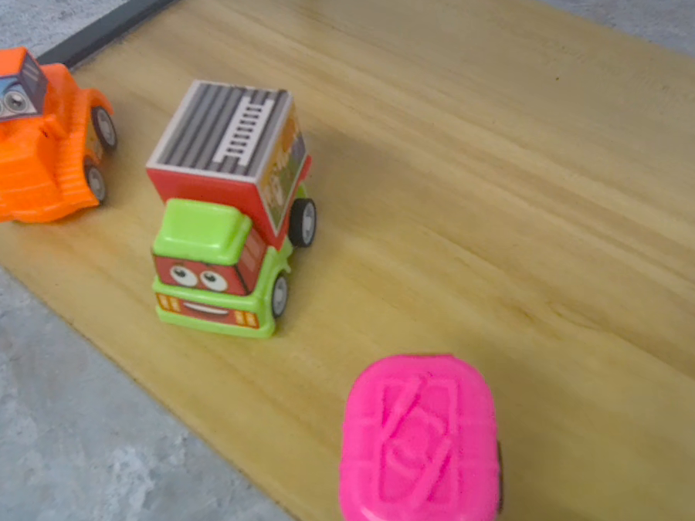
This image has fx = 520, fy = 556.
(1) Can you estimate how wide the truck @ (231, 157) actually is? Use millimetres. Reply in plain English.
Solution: A gripper closing on the truck @ (231, 157) needs an opening of about 39 mm.
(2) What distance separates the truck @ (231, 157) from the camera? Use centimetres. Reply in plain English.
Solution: Measured from the camera, the truck @ (231, 157) is 12 cm away.
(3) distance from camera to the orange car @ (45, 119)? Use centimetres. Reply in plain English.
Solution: The orange car @ (45, 119) has a depth from the camera of 15 cm.
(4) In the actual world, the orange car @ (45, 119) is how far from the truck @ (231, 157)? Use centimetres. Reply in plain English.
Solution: From the orange car @ (45, 119) to the truck @ (231, 157) it is 7 cm.
